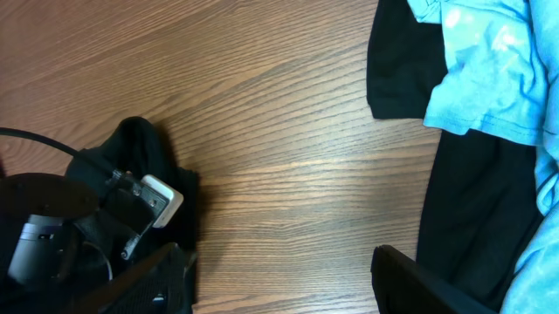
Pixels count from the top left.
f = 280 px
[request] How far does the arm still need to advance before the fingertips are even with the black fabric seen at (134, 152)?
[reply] 28.0cm.
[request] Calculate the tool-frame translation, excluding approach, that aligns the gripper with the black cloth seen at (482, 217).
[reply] 20.2cm right, 9.9cm down.
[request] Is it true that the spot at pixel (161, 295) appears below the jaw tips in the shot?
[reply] Yes.
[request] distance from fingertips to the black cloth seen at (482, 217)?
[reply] 27.3cm.
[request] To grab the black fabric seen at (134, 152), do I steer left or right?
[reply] Left.
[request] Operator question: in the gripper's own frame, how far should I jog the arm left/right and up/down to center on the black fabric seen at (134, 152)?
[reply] 19.6cm left, 8.4cm down.
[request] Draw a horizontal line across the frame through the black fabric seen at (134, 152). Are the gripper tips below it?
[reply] Yes.
